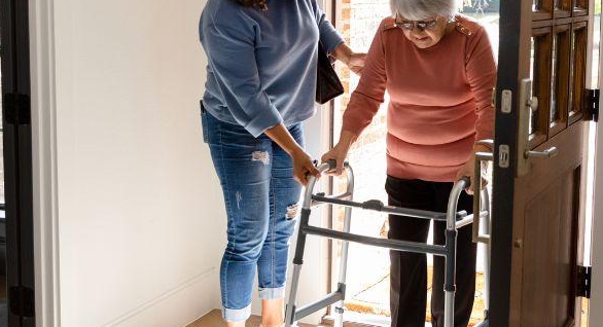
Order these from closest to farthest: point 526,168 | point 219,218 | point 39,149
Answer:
point 526,168 < point 39,149 < point 219,218

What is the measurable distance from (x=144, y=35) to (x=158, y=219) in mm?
737

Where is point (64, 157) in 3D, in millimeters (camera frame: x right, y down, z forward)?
(-785, -19, 3026)

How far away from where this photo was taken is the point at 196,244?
3.94 metres

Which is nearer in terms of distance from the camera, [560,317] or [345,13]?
[560,317]

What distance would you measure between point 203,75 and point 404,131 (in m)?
1.20

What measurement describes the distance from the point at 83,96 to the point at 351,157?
5.70 ft

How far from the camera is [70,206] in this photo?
3.09 meters

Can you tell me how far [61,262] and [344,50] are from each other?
4.06ft

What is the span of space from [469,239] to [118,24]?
4.75 ft

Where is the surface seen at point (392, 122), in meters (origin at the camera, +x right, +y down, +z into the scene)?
(0.30, -0.14, 3.05)

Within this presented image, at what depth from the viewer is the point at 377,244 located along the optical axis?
8.64 feet

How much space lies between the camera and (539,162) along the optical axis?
8.61 ft

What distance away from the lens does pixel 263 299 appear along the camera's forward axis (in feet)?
11.5

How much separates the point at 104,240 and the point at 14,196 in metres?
0.40

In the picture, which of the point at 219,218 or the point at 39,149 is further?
the point at 219,218

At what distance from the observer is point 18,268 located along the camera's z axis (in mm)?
3093

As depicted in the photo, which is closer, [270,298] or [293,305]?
[293,305]

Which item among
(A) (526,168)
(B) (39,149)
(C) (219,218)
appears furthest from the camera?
(C) (219,218)

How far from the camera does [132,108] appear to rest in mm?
3411

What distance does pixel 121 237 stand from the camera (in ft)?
11.2

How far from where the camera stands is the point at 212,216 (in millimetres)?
4017

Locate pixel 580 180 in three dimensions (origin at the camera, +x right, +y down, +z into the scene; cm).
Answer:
(100, 6, 330)
